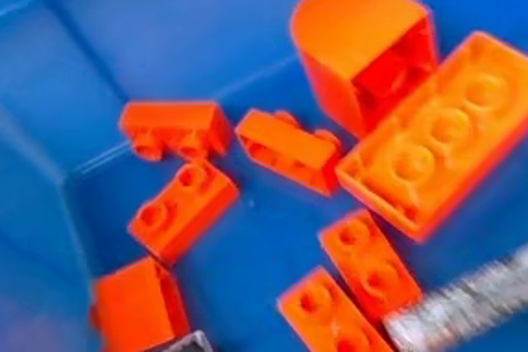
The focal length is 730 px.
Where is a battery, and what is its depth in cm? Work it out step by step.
Location: (503, 288)
Edges: (465, 274), (492, 327)
Span in pixels = √((492 − 465)² + (327 − 274)²) = 59 px
True span ≈ 1.5 cm
Depth = focal length × true span / span in pixels = 730 × 1.5 / 59 = 18.6 cm
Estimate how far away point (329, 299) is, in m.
0.181
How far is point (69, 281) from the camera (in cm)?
19.5
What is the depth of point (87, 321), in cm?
19.1
